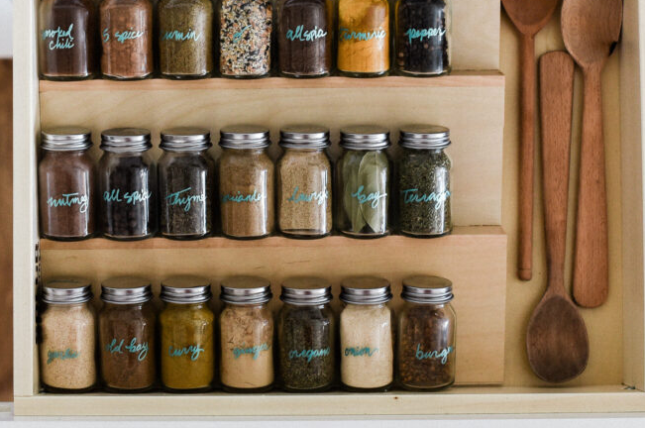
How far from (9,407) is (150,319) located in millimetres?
216

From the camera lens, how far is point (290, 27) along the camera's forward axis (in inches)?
40.3

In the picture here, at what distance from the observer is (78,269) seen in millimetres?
1082

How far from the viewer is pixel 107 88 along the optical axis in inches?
41.4

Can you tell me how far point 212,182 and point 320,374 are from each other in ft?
0.94

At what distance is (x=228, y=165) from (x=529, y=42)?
1.50 feet

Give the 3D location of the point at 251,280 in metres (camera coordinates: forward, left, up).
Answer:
(1.06, 0.10, -0.09)

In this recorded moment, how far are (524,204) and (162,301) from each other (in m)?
0.52

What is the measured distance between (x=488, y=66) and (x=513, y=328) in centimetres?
37

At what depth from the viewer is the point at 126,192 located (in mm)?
1031

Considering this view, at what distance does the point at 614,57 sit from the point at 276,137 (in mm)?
484

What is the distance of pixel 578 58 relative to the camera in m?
1.11

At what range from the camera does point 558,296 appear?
3.71ft

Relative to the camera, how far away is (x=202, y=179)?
1.04 m

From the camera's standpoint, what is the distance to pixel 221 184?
3.43 feet

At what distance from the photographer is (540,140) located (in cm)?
114

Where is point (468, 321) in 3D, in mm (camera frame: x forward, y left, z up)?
(1122, -203, -150)

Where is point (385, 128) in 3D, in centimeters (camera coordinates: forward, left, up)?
(107, -8, 12)
